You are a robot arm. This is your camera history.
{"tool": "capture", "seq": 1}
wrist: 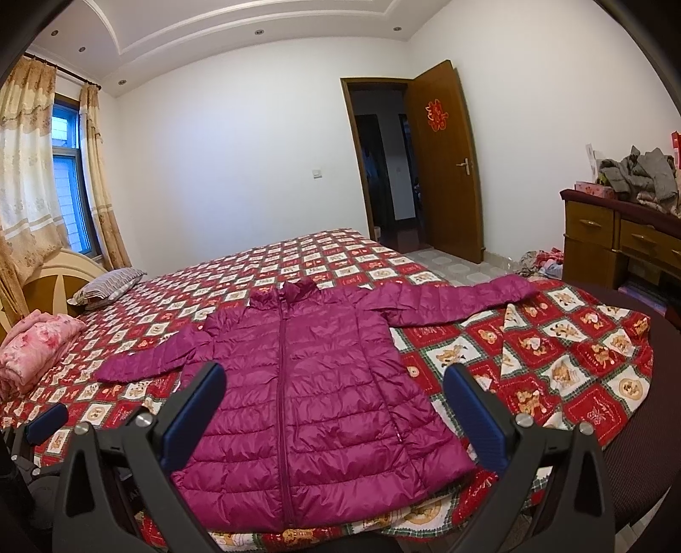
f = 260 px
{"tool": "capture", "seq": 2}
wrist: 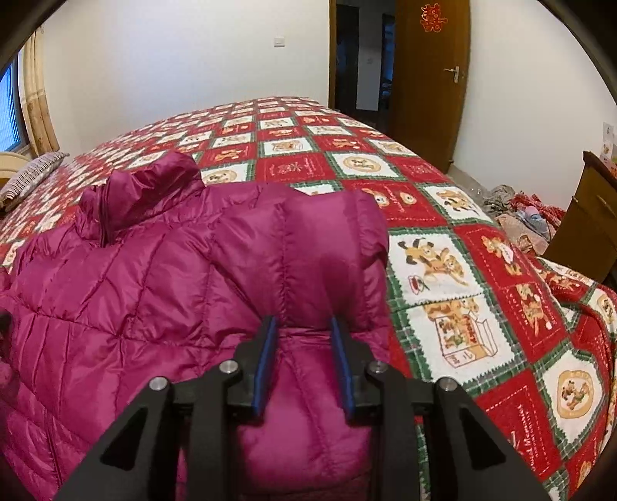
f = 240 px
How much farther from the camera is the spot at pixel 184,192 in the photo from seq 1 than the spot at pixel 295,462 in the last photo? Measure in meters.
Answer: 2.00
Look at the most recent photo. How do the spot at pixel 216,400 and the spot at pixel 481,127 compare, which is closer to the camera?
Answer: spot at pixel 216,400
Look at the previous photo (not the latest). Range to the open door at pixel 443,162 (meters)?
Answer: 2.22
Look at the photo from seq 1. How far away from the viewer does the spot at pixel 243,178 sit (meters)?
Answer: 2.19
